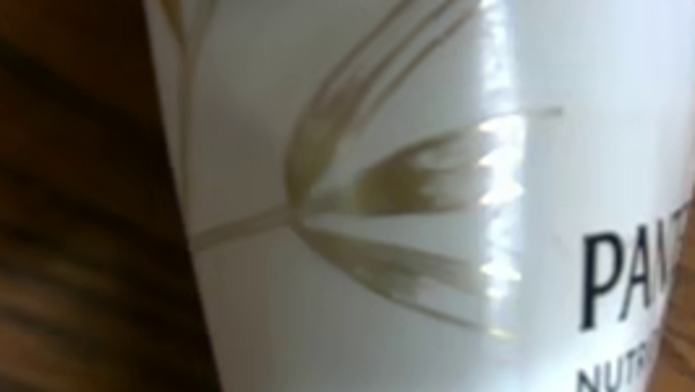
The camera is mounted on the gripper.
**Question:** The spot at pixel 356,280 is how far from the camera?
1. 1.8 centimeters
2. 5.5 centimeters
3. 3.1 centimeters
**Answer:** 2. 5.5 centimeters

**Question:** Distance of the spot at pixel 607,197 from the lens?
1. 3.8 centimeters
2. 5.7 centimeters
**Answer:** 2. 5.7 centimeters

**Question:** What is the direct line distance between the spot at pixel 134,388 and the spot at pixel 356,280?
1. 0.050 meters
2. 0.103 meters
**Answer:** 1. 0.050 meters

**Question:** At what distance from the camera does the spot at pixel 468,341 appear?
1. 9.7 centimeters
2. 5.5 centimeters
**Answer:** 2. 5.5 centimeters

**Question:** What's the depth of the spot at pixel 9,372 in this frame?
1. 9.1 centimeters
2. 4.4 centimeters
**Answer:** 1. 9.1 centimeters

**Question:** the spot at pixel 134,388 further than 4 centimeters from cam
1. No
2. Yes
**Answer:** 2. Yes

